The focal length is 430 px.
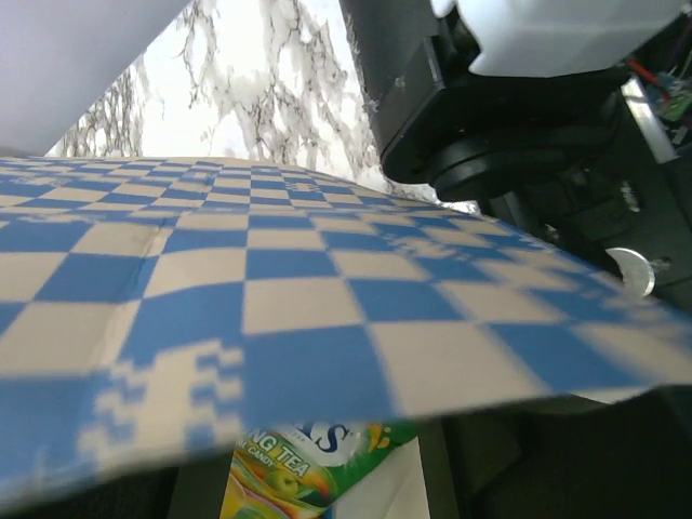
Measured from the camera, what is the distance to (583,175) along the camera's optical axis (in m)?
0.217

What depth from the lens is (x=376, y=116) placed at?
0.442ft

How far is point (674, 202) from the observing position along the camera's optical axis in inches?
7.80

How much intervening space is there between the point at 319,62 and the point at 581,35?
24.6 centimetres

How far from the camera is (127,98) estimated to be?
42.8cm

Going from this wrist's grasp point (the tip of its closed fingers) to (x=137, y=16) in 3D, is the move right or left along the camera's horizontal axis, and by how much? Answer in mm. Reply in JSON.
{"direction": "left", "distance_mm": 196}

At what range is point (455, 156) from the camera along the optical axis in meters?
0.132

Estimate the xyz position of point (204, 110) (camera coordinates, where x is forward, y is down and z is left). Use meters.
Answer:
(0.368, -0.135, 0.127)

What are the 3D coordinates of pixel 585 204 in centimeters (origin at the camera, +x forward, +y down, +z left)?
(21.7, -3.1, -12.1)

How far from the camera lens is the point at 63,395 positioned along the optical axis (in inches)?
1.76

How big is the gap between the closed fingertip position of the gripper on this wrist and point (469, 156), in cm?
7.1

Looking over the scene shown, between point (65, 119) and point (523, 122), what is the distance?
1.804 ft

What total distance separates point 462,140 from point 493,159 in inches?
0.45

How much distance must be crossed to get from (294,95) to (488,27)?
248 millimetres

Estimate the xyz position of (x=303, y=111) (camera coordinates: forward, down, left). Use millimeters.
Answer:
(313, -114, 35)

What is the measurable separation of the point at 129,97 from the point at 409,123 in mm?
411

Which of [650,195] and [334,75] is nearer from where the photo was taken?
[650,195]

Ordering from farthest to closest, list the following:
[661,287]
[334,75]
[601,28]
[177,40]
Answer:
[177,40], [334,75], [661,287], [601,28]

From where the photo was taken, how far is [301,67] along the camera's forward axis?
1.029ft

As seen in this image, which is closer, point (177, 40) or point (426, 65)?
point (426, 65)

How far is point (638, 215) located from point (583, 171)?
0.111 ft

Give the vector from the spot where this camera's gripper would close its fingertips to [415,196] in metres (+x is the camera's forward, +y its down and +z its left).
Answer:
(0.118, -0.062, -0.049)

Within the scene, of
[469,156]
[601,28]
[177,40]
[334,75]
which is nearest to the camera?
[601,28]

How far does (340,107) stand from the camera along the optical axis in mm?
297

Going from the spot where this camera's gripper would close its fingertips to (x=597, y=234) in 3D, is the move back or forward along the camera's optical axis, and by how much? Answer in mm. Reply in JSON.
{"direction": "forward", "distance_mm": 65}

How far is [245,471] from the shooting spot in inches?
9.33

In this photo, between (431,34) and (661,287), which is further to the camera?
(661,287)
